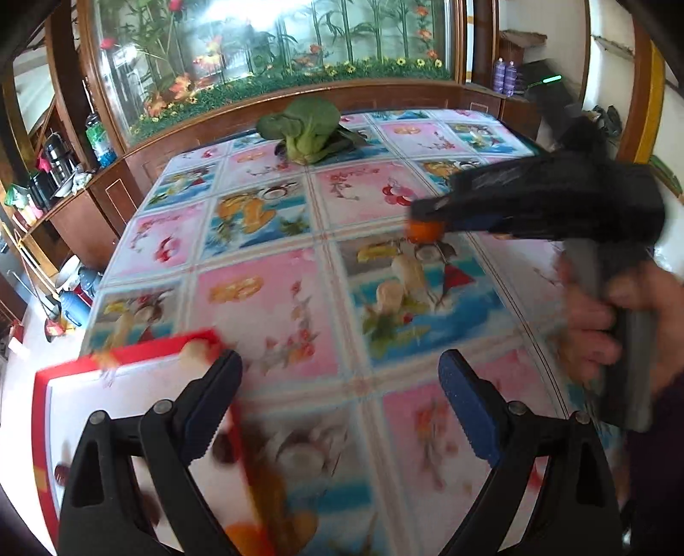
**The spot at (172, 159) — depth? Give it in millimetres. Answer in a sentence.**
The camera is separated from the spot at (172, 159) by 460 millimeters.

**In three-dimensional space, how far apart are the spot at (172, 159) and the spot at (349, 185)? Give it in millimetres. Answer in a sentence.**
The actual distance between the spot at (172, 159) and the spot at (349, 185) is close to 444 millimeters.

**Need to know if the spot at (465, 127) is further from the camera than the spot at (225, 387). (Y/N)**
Y

**Measure the spot at (521, 113) to the spot at (311, 431), straight line. Give it in millimetres. Answer in a sentence.**
Measured point to point, the spot at (521, 113) and the spot at (311, 431) are 1714 millimeters apart.

**For the log: distance between the spot at (225, 387) and the spot at (270, 465)? Give it in millimetres. Answer in a sentence.**
The estimated distance from the spot at (270, 465) to the spot at (225, 387) is 86 millimeters.

**Which is nearer to the camera, would you say: the spot at (521, 113) or the spot at (349, 185)? Answer in a sentence.**
The nearer to the camera, of the spot at (521, 113) and the spot at (349, 185), is the spot at (349, 185).

**What's the depth of the spot at (270, 465) in this frame? Give it in millimetres. Answer in a sentence.**
The estimated depth of the spot at (270, 465) from the camera is 133 millimeters.

